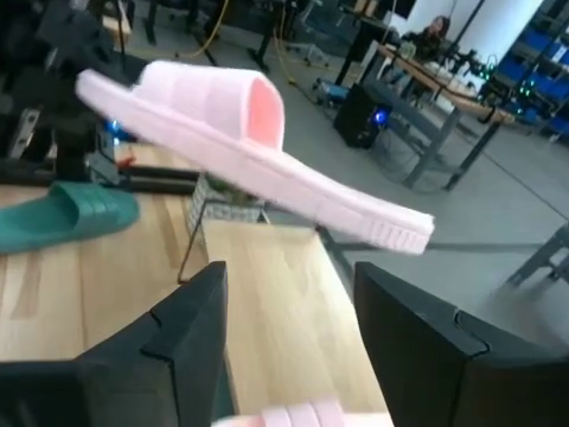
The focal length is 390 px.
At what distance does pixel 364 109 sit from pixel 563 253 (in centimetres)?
193.9

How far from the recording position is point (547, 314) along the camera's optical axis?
8.800 ft

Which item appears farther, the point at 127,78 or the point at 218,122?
the point at 127,78

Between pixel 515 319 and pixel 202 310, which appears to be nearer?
pixel 202 310

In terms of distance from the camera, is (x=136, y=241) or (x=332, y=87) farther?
(x=332, y=87)

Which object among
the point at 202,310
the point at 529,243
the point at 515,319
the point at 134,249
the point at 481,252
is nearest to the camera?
the point at 202,310

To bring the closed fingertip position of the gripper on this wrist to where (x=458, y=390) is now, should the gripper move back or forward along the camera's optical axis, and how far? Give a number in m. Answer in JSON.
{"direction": "back", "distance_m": 0.044}

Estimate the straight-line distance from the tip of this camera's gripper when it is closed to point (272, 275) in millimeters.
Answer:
420

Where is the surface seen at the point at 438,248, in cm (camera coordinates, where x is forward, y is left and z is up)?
(286.3, -110.9, -25.3)

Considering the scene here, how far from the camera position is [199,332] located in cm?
6.9

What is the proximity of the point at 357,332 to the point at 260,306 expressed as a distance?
133 mm

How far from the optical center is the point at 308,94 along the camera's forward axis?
14.986ft

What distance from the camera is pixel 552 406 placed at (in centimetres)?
4.8

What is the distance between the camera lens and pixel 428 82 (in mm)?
3301

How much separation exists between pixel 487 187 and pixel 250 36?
3.413 meters

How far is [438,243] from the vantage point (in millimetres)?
2897

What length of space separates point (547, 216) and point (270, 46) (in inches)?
150.16

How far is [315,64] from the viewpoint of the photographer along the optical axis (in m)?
5.313

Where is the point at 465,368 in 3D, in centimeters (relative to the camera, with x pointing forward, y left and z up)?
(6.3, -2.9, -2.5)

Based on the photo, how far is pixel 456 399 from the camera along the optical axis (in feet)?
0.216

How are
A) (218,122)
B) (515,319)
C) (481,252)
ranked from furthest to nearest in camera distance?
1. (481,252)
2. (515,319)
3. (218,122)

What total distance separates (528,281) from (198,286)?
343.5 cm

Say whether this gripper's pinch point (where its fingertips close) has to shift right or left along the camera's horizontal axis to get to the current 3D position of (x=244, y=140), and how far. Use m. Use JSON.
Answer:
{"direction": "left", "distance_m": 0.027}

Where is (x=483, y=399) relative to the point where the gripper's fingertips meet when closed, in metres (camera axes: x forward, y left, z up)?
(-0.050, -0.026, -0.010)

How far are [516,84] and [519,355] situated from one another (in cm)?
399.8

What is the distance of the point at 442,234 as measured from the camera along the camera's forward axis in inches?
120.04

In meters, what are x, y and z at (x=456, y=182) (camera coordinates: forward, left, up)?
(3.780, -1.645, 0.302)
